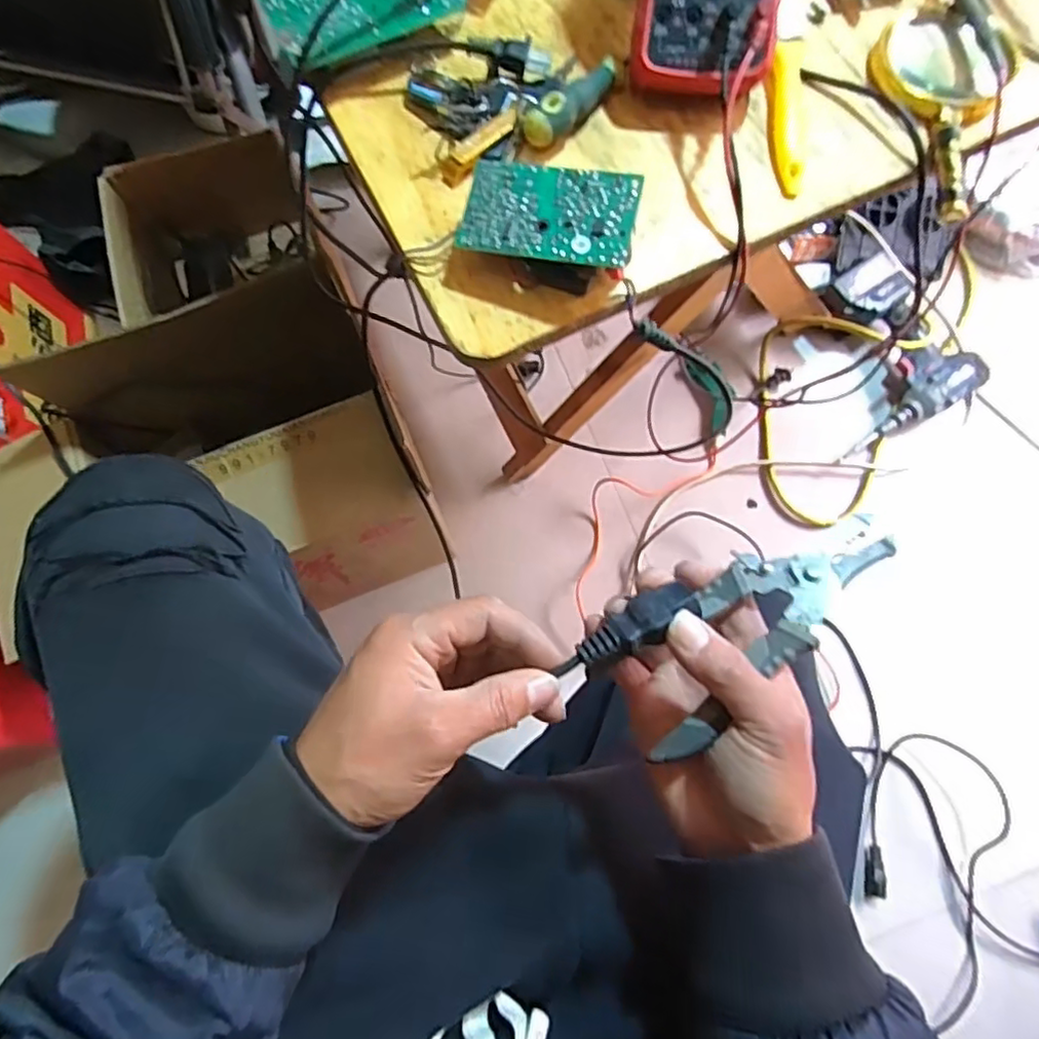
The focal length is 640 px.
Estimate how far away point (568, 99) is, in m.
0.40
